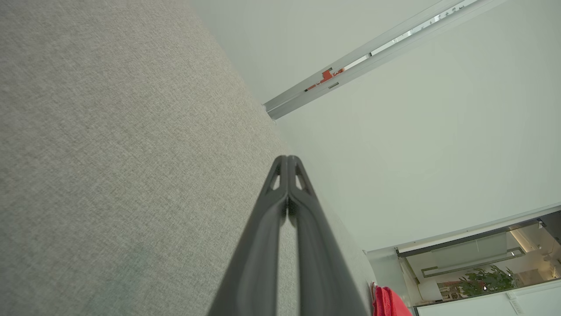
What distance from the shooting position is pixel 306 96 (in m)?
0.753

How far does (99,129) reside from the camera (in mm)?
154

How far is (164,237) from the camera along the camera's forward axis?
0.165m

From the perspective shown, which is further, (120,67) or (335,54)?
(335,54)

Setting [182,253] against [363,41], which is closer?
[182,253]

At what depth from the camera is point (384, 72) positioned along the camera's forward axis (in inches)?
26.64

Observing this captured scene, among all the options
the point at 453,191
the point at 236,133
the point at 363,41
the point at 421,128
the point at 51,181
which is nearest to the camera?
the point at 51,181

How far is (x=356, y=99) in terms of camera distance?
0.737 meters

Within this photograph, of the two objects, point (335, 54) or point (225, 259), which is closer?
point (225, 259)

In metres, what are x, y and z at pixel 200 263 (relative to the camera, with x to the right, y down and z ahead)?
(-0.070, 0.097, 0.180)

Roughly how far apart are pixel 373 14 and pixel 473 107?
1.538 feet

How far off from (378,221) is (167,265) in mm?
1110

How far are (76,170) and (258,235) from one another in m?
0.147

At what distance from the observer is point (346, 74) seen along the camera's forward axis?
0.696 m

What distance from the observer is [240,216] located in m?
0.239

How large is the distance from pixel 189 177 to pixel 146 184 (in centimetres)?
4.0

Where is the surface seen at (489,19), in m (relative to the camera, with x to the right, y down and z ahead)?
(0.574, -0.363, 0.558)

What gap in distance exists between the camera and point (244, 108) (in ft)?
1.153

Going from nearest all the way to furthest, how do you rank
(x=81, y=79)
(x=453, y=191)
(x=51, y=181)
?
1. (x=51, y=181)
2. (x=81, y=79)
3. (x=453, y=191)

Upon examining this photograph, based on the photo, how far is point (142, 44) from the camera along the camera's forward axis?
219 millimetres

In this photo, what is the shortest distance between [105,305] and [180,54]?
10.30 inches

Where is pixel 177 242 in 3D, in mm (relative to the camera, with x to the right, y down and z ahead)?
(-85, 75, 172)

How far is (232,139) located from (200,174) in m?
0.081
